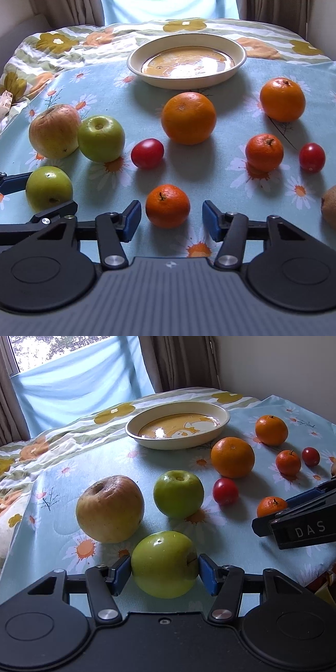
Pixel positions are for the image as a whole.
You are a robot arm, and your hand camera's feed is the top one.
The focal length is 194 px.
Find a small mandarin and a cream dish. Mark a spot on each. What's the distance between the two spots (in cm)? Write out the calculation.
Small mandarin: at (168, 205), depth ≈ 14.6 cm
Cream dish: at (187, 63), depth ≈ 31.3 cm
Gap in the image plane ≈ 20.9 cm
Depth gap = 31.3 - 14.6 = 16.7 cm
Total distance = sqrt(gap in the image plane^2 + depth gap^2) = sqrt(20.9^2 + 16.7^2) = 26.8 cm
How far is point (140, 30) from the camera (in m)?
0.970
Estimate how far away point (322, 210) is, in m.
0.134
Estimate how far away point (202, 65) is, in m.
0.302
